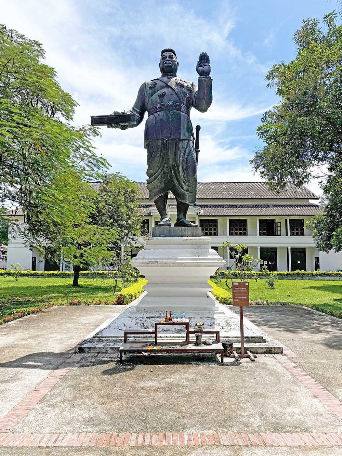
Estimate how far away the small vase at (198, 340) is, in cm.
424.2
